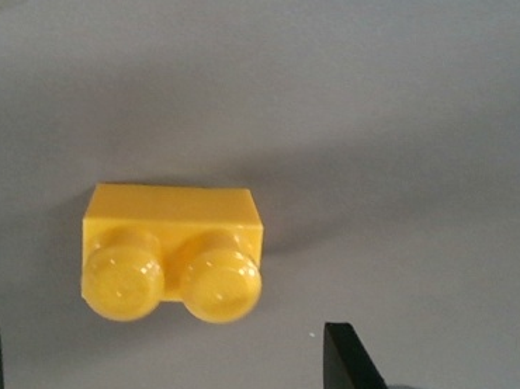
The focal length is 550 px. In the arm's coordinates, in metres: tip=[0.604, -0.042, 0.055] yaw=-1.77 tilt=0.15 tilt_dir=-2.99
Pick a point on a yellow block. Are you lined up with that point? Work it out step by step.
Yellow block: pixel (159, 243)
Where the gripper would land: (165, 289)
Gap right in the image ≈ -0.001 m
Gap up in the image ≈ 0.017 m
Image right, in the arm's axes = (cos(yaw), sin(yaw)) = (cos(-1.77), sin(-1.77)) = (-0.198, -0.980)
Image up, in the arm's axes = (-sin(yaw), cos(yaw)) = (0.980, -0.198)
Move = gap right × image right + gap up × image up = -0.001 × (-0.198, -0.980) + 0.017 × (0.980, -0.198) = (0.017, -0.002) m
Goal = tip + move = (0.604, -0.042) + (0.017, -0.002) = (0.621, -0.044) m
Length of the move = √(0.017² + (-0.002)²) = 0.017 m
Lined up (within 0.02 m)? 0.017 < 0.02, so yes
